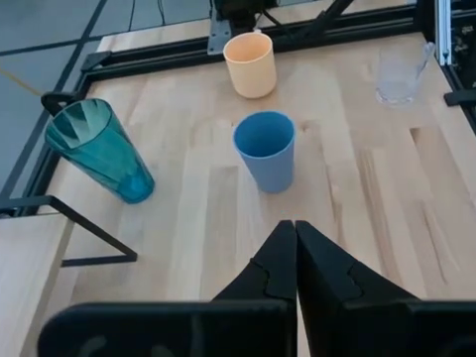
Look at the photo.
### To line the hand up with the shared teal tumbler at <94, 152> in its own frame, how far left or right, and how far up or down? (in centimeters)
22.6 cm to the left and 4.8 cm down

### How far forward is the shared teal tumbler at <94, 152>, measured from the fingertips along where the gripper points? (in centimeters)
roughly 29.3 cm

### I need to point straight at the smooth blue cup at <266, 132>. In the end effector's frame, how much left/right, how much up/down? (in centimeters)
1.0 cm to the left and 3.6 cm down

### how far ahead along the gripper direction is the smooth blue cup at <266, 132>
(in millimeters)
roughly 359 mm

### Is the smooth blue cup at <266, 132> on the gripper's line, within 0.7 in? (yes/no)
no

